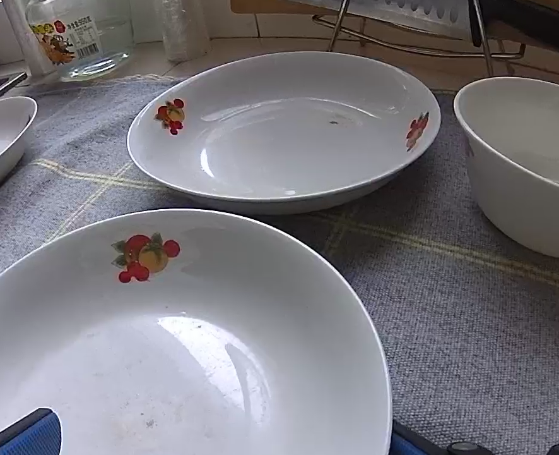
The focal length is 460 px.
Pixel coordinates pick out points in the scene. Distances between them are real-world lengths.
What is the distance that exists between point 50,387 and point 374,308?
0.141 metres

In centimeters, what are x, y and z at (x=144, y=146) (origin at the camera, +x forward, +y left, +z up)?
(26.6, 7.8, 4.9)

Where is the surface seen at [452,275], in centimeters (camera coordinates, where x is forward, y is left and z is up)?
(20.3, -7.9, -1.9)

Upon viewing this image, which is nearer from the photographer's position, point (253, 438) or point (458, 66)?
point (253, 438)

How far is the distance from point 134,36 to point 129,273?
1.420ft

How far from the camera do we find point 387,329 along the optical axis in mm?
184

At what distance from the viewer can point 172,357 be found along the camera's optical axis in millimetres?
178

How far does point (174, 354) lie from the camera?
17.9 cm

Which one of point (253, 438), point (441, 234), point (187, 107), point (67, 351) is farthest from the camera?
point (187, 107)

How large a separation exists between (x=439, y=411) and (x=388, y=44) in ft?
0.920

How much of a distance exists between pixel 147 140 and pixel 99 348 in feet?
0.452

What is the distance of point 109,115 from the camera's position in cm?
35.5

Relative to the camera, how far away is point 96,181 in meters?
0.298

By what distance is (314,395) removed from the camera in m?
0.150

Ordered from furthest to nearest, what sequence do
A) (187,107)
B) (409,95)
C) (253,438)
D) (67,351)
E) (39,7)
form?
(39,7) > (187,107) > (409,95) > (67,351) > (253,438)

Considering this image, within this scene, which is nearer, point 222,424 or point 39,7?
point 222,424

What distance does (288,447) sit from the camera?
0.141m

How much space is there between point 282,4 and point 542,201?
0.279 m

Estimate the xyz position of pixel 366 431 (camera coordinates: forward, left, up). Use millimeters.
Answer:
(119, -25, -54)

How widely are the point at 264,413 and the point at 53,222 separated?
0.191 m

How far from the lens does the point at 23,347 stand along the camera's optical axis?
0.592 feet

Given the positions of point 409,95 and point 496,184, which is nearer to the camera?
point 496,184

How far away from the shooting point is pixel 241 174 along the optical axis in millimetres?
272
